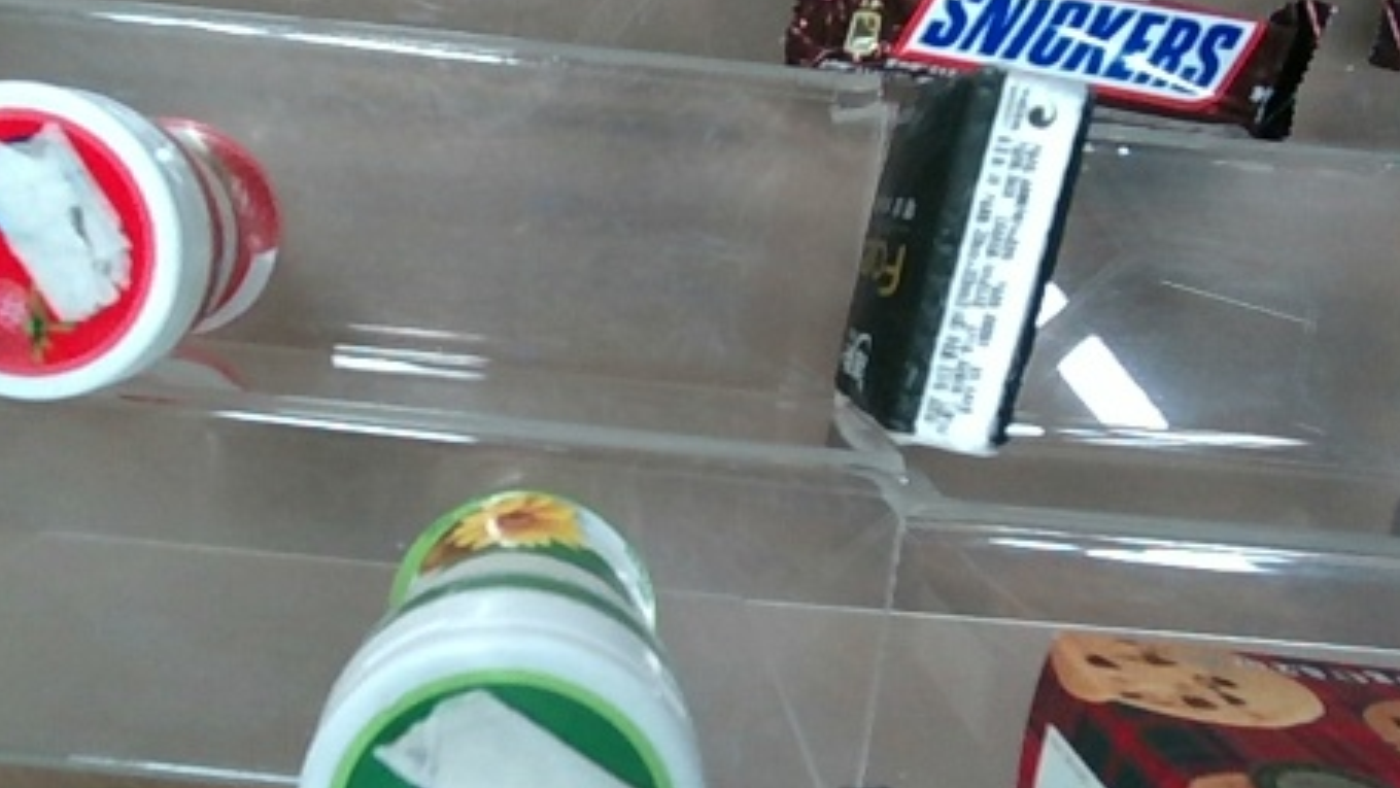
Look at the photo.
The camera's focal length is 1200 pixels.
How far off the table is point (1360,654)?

Approx. 0.151 meters

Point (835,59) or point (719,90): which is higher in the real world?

Point (835,59)

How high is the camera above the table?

Approx. 0.376 meters

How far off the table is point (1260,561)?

Approx. 0.147 meters

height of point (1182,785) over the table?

Approx. 0.206 meters

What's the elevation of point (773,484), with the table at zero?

Approx. 0.141 meters

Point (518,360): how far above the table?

Approx. 0.000 meters

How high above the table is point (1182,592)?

Approx. 0.148 meters

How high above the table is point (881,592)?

Approx. 0.143 meters

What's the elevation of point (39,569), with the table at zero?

Approx. 0.126 meters

